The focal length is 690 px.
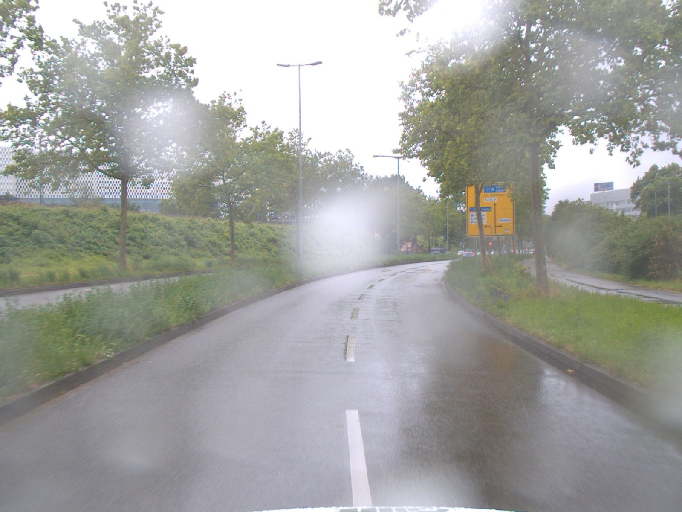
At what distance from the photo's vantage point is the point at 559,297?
16786 mm

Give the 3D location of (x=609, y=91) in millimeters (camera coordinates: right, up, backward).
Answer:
(6579, 3845, -16691)

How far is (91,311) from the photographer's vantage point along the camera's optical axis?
10.2 metres

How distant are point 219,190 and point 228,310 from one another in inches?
1414

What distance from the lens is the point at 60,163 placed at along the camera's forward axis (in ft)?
106

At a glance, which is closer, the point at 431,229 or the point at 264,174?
the point at 431,229

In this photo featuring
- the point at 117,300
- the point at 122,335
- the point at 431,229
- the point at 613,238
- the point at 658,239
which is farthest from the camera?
the point at 431,229

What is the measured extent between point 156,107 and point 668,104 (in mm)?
25420

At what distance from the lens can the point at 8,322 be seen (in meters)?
8.11

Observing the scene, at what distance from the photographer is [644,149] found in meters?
18.9

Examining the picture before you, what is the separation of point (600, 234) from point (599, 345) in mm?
34038

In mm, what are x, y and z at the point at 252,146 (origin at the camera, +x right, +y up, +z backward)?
(-6232, 7362, -48706)

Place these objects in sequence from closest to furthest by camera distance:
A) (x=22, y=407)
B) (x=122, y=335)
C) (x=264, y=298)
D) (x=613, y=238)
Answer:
(x=22, y=407)
(x=122, y=335)
(x=264, y=298)
(x=613, y=238)

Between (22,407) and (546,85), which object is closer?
(22,407)

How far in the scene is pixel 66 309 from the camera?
11.0 metres

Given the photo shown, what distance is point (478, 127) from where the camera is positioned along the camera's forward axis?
22.3 meters

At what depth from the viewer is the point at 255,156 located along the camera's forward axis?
46537mm

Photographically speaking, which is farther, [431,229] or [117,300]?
[431,229]

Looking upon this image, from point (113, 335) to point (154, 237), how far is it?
210 feet

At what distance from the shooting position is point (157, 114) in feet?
115

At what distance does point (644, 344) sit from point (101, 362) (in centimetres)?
681

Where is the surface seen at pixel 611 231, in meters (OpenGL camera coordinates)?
(15.53, 1.34, -39.21)

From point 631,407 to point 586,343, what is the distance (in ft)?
8.49
